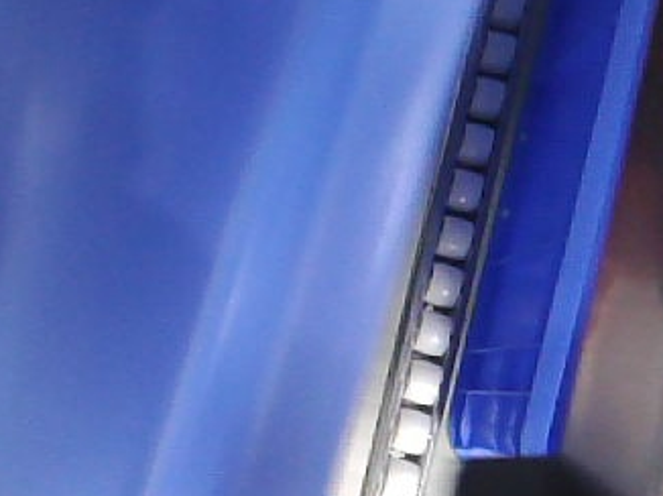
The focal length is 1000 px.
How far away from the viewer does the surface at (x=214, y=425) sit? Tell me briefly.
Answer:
Depth: 20.9 centimetres.
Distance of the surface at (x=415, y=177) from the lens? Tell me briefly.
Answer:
Around 18.5 centimetres.
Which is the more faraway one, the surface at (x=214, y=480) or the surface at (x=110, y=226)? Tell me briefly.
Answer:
The surface at (x=110, y=226), by depth.
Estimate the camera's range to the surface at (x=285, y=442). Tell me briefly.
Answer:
Close to 17.1 centimetres.
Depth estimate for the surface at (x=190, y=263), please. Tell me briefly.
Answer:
22.5 centimetres, roughly.
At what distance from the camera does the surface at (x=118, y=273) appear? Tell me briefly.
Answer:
About 22.1 centimetres.
